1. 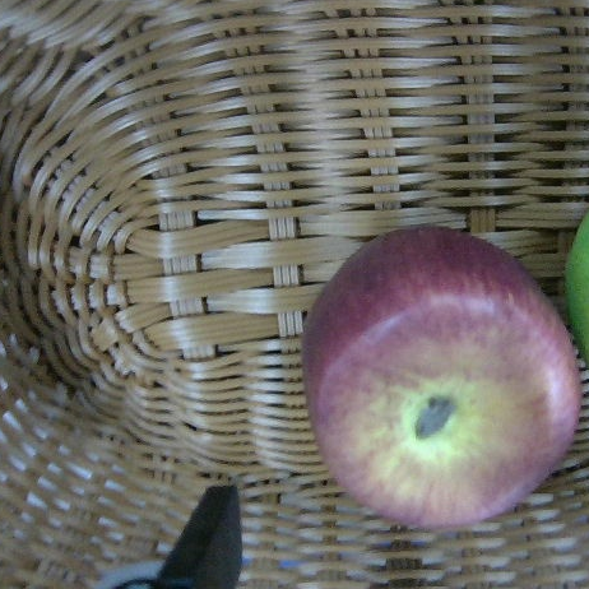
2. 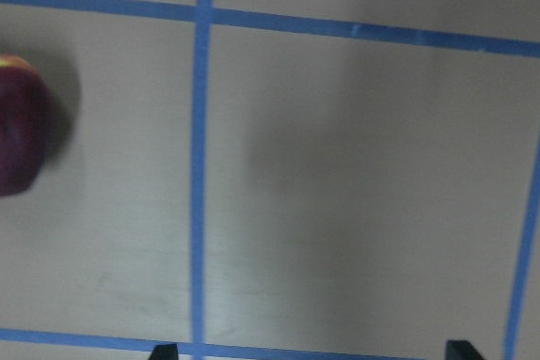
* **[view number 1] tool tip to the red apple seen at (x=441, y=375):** 0.042 metres
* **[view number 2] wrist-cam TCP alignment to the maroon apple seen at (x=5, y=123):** 0.162 metres to the left; 0.087 metres up
